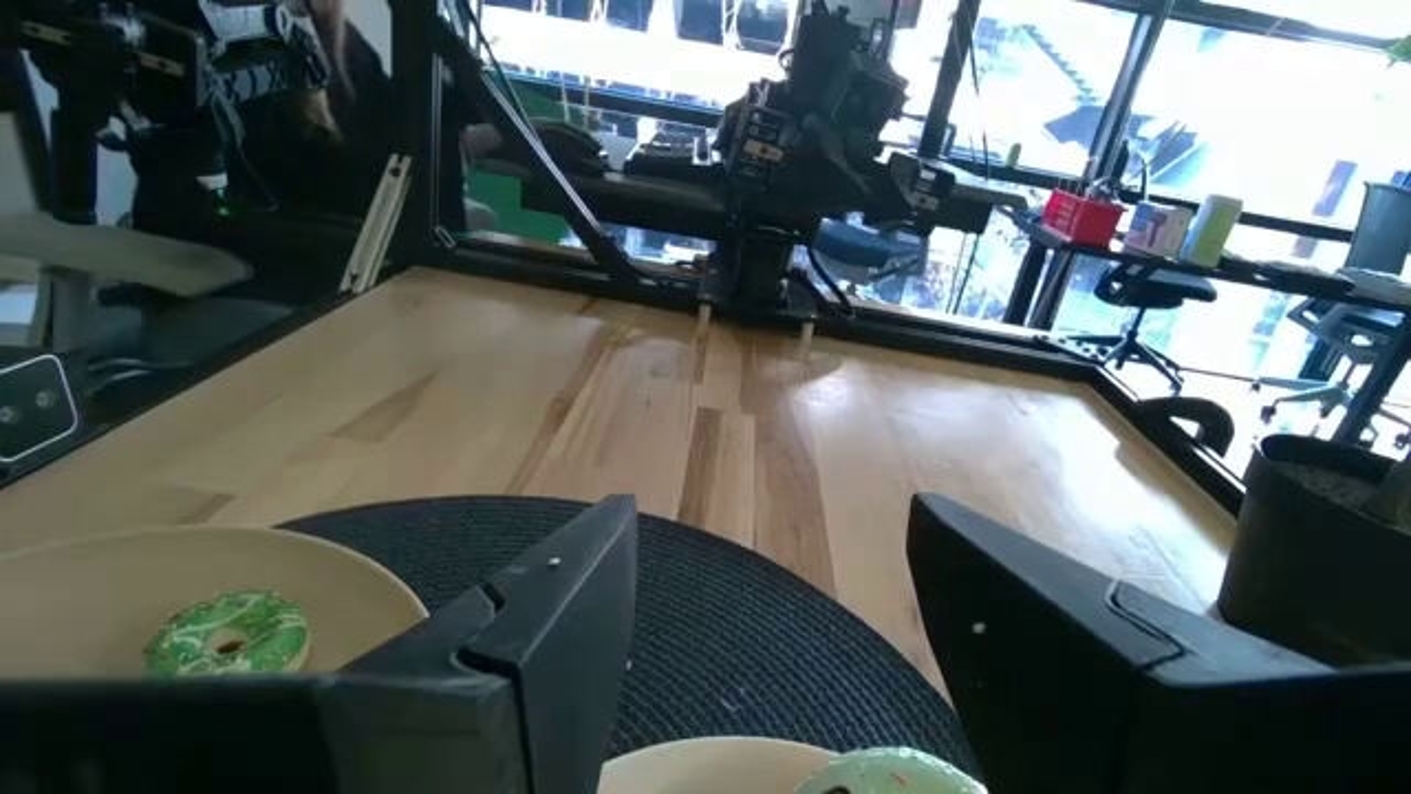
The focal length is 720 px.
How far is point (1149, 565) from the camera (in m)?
0.45
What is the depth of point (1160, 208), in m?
2.50
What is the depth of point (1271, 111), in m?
3.26
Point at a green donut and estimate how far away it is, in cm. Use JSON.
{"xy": [237, 631], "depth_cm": 25.0}
